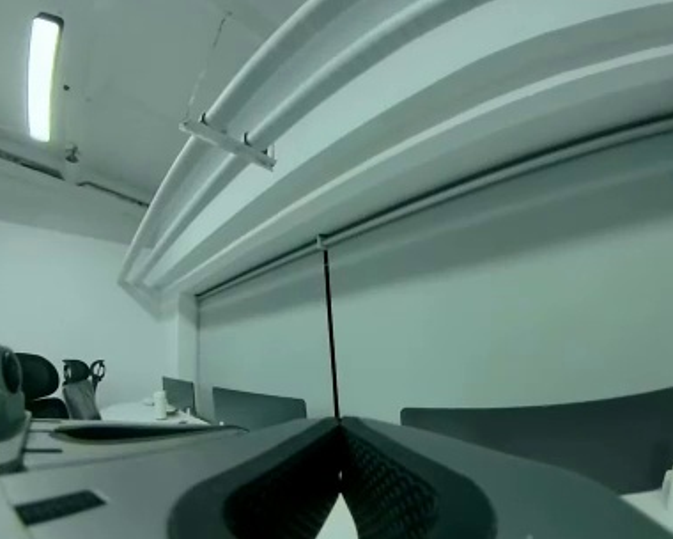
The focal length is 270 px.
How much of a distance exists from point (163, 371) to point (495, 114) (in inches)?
132.46

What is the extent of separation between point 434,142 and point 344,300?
79.3 centimetres

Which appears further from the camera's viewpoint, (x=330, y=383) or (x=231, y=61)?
(x=231, y=61)

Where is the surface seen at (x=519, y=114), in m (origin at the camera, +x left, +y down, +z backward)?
(-0.569, -0.499, -0.682)

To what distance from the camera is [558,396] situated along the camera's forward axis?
626 millimetres

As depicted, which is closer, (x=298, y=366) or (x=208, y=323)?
(x=298, y=366)

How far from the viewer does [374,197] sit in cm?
111.1

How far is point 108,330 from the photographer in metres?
2.394

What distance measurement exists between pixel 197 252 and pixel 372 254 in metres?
1.536

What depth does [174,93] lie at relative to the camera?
193.8 centimetres

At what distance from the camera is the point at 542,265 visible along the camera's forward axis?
748 mm

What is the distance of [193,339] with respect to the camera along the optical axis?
2371 millimetres

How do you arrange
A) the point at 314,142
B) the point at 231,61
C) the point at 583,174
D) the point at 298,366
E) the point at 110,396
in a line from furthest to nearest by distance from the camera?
the point at 110,396 → the point at 231,61 → the point at 298,366 → the point at 314,142 → the point at 583,174

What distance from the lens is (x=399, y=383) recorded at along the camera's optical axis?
3.312 ft

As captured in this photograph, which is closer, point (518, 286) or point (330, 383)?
point (518, 286)

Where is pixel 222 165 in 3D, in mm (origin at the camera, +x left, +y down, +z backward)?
(541, -497, -1189)

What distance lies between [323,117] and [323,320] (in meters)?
0.988

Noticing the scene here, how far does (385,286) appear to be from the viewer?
114.9 cm

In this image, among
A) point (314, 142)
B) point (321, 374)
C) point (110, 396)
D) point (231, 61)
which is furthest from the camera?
point (110, 396)

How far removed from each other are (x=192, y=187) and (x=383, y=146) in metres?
1.941

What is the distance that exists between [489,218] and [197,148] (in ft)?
3.946

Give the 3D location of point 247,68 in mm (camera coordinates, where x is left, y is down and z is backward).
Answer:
(288, -650, -737)

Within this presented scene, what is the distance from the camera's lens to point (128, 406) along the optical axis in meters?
1.810
